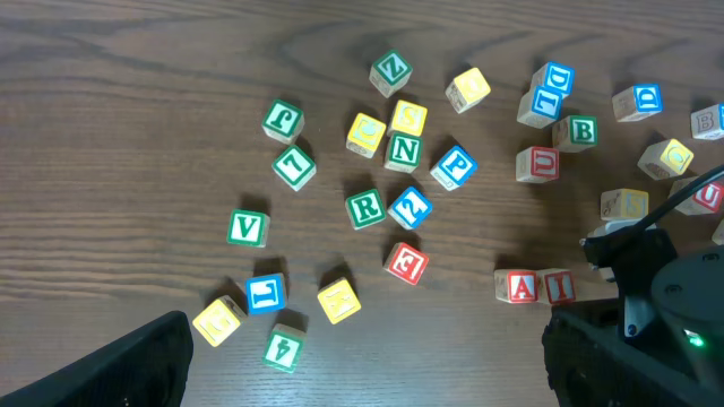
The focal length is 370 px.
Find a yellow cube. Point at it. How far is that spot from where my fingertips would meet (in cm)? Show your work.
Where the fingertips would meet: at (361, 333), depth ≈ 9.5 cm
Yellow cube: at (337, 299), depth ≈ 33.0 cm
Ahead = object depth - fingertip depth = 33.0 - 9.5 = 23.5 cm
Right of the fingertips ≈ -2.3 cm
Down from the fingertips ≈ 5.2 cm
Straight-line distance = sqrt(ahead^2 + right^2 + down^2) = sqrt(23.5^2 + (-2.3)^2 + 5.2^2) = 24.2 cm
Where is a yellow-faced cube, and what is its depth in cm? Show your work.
Pixel: (365, 135)
Opposite edges: (357, 153), (372, 119)
Size in pixels = sqrt((372 - 357)^2 + (153 - 119)^2) = 37 px
Real size ≈ 3.6 cm
Depth = focal length * real size / size in pixels = 370 * 3.6 / 37 = 36.0 cm
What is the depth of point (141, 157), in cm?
35.8
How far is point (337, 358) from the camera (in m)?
0.353
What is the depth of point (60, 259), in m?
0.339
